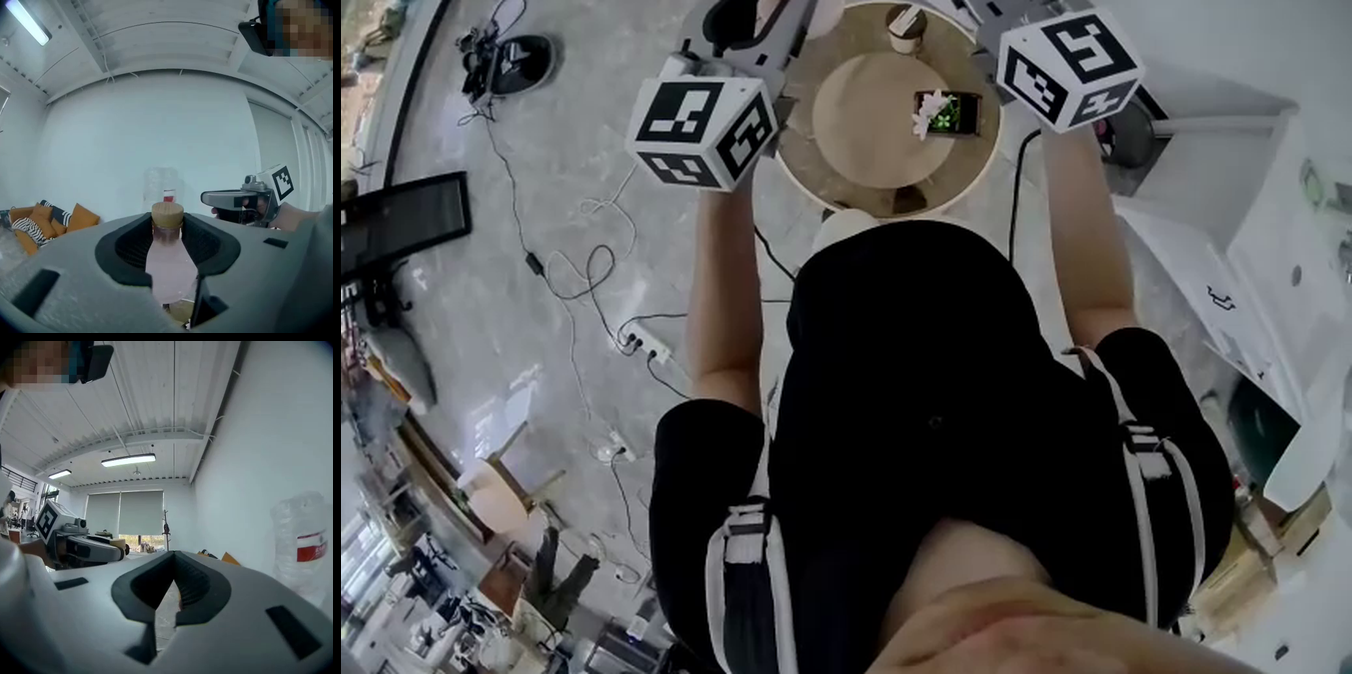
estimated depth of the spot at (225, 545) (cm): 125
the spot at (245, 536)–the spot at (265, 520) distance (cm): 33
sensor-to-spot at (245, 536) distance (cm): 83
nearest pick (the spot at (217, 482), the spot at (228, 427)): spot at (228, 427)
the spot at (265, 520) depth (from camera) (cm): 57
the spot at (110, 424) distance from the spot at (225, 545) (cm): 250
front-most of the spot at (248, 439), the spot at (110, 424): spot at (248, 439)
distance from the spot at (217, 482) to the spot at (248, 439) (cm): 91
